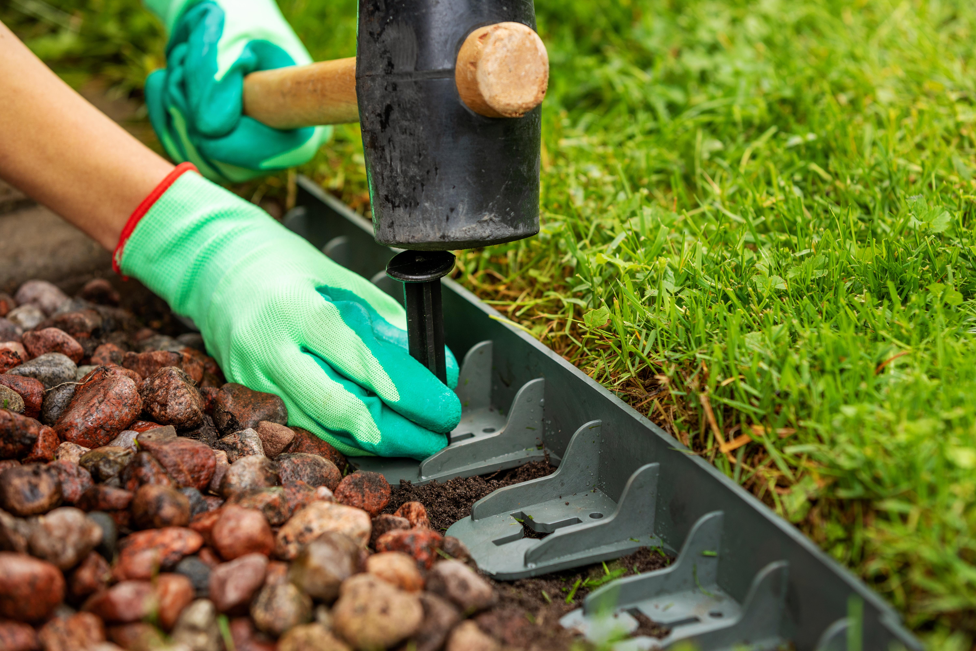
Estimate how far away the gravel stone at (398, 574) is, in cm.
96.2
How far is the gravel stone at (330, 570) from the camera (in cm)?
95.4
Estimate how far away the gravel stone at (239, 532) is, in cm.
96.9
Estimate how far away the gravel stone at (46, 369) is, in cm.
106.6
